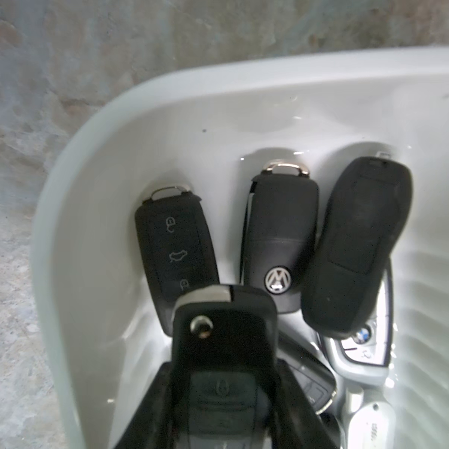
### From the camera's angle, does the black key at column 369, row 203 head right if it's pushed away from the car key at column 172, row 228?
yes

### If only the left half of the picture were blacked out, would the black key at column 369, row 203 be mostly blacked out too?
no

